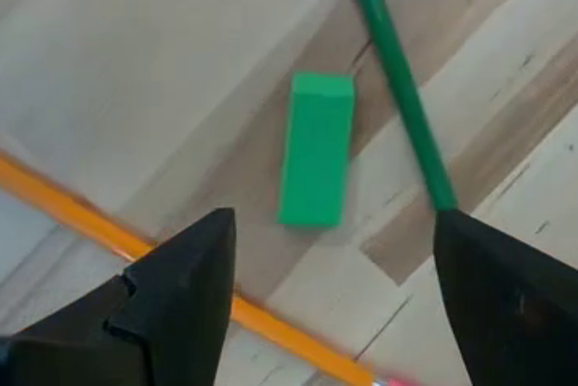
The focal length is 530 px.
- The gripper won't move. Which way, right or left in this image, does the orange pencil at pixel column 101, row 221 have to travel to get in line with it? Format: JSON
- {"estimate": "right"}
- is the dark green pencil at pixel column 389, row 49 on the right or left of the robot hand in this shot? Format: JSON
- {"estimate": "right"}
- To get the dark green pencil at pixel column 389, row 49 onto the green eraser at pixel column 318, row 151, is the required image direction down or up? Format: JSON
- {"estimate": "down"}
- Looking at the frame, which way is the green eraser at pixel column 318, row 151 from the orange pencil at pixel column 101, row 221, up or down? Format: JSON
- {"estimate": "up"}
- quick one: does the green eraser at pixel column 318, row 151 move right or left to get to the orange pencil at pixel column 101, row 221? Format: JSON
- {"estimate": "left"}
